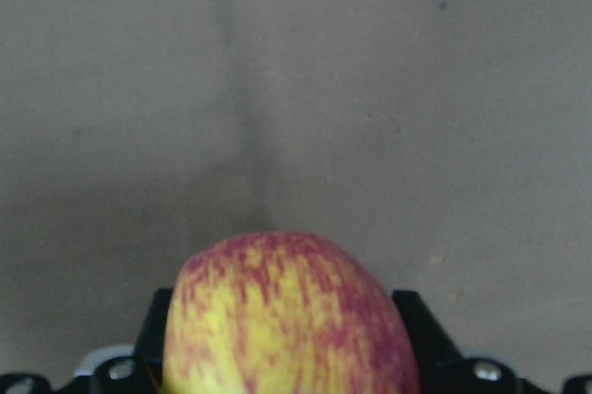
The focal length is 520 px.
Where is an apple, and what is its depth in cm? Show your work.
Position in the image: (283, 330)
Edges: (167, 324), (402, 324)
Size in the image = 402 − 167 = 235 px
Actual size ≈ 5.1 cm
Depth = focal length × actual size / size in the image = 520 × 5.1 / 235 = 11.3 cm
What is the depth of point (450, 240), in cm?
15.3
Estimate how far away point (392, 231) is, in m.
0.152
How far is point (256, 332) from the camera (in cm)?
10.3
